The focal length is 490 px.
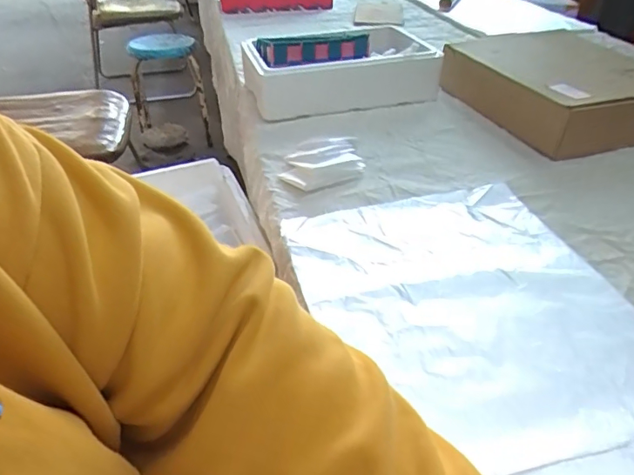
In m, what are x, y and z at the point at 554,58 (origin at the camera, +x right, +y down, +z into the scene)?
(0.430, -0.325, 0.912)

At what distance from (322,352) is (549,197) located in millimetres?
494

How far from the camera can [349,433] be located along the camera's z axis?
8.57 inches

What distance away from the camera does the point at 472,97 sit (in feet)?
2.76

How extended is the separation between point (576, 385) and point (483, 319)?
92mm

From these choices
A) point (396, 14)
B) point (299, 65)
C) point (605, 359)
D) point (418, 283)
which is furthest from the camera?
point (396, 14)

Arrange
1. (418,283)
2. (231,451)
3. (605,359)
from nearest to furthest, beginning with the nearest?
(231,451) → (605,359) → (418,283)

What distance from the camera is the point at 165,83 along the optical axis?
233.7 centimetres

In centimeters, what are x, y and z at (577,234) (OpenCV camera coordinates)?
(30.0, -0.4, 57.9)

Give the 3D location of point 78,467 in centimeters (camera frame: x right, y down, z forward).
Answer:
(-8.7, 8.4, 17.6)

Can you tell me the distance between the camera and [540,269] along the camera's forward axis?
52.3cm

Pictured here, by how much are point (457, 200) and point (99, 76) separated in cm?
225.6

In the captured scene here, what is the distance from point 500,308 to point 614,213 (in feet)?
0.76

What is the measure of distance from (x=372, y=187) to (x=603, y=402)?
1.184ft

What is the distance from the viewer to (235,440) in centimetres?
22.3

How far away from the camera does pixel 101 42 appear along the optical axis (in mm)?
2354

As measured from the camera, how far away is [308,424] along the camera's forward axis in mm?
217

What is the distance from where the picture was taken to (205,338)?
8.83 inches

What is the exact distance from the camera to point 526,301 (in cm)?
49.3

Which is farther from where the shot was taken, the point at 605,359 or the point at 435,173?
the point at 435,173

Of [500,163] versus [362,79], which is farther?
[362,79]

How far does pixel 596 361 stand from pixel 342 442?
0.32m

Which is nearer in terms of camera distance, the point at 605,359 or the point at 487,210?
the point at 605,359
